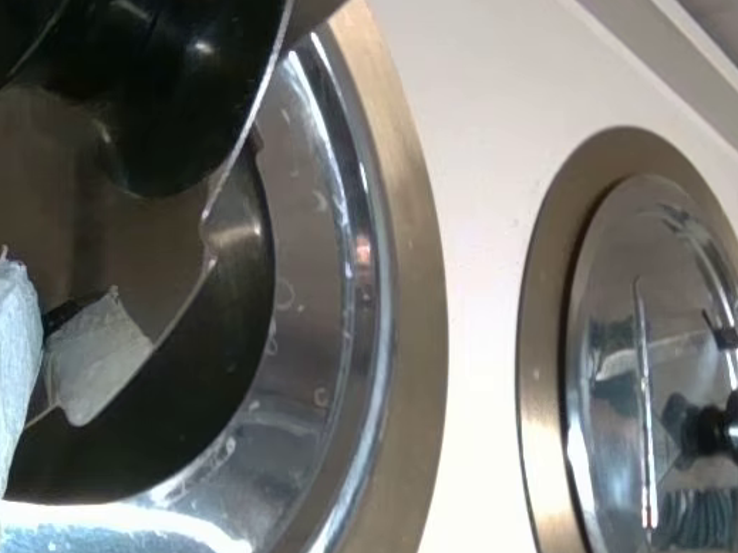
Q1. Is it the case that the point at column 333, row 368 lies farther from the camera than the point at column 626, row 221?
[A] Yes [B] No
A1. B

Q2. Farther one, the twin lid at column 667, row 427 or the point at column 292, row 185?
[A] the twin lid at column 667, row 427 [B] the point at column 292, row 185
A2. A

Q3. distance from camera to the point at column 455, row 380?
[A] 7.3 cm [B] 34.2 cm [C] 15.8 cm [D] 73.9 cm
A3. B

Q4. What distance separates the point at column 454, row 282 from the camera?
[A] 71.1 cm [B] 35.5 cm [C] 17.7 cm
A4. B

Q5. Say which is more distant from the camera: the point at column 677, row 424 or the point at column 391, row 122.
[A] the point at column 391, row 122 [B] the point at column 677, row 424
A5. B

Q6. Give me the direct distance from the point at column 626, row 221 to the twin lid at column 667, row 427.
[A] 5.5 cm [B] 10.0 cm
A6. B

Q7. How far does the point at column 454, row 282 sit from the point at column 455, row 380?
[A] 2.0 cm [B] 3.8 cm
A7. B

